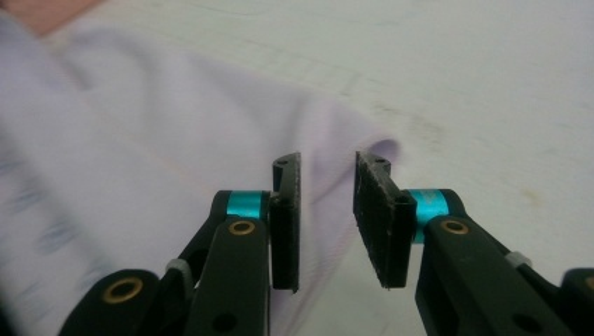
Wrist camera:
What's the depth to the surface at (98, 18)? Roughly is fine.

15 in.

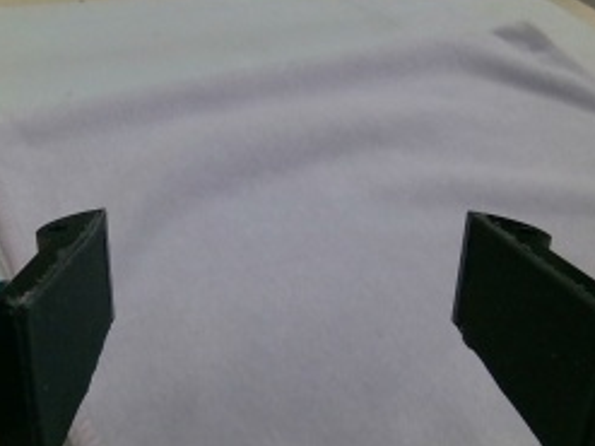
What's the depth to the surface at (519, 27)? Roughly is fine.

17 in.

